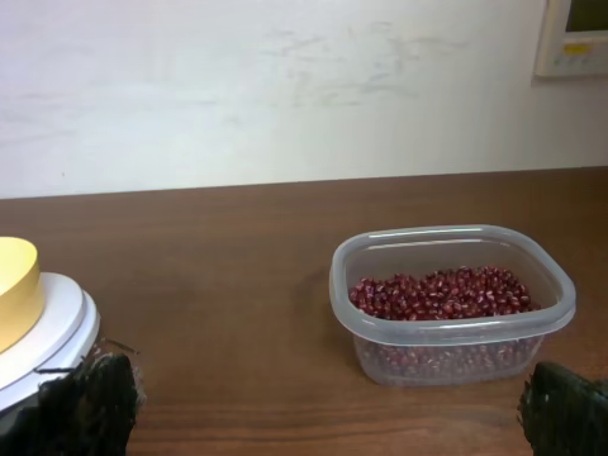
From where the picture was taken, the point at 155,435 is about 276 mm away.
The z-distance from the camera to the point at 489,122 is 578 mm.
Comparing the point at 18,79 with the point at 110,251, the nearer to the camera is the point at 110,251.
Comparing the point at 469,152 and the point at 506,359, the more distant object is the point at 469,152.
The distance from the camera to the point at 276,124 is 585 mm.
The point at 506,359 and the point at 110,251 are 422 mm apart.
